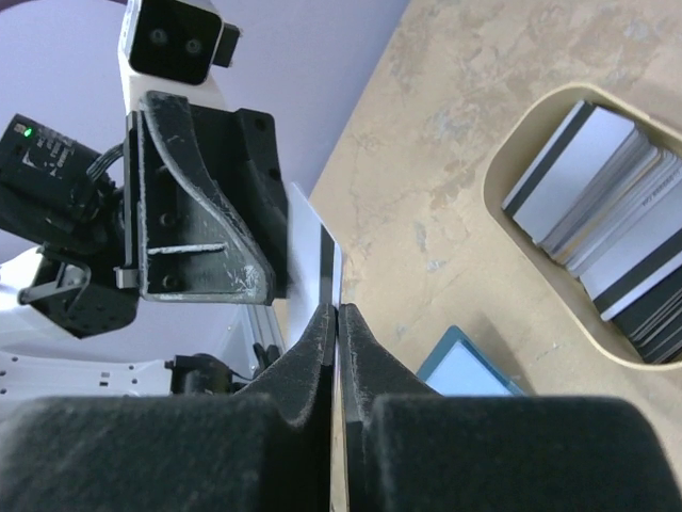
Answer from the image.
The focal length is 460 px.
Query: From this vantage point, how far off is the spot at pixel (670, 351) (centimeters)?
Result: Approx. 22.0 cm.
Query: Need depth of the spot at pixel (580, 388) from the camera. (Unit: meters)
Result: Approx. 0.277 m.
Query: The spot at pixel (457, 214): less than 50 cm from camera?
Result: Yes.
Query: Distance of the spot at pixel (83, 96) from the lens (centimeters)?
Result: Approx. 59.8 cm.
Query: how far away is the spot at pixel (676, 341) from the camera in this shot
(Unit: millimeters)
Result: Approx. 219 mm.
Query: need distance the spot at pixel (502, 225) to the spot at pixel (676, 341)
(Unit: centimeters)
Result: Approx. 12.6 cm.
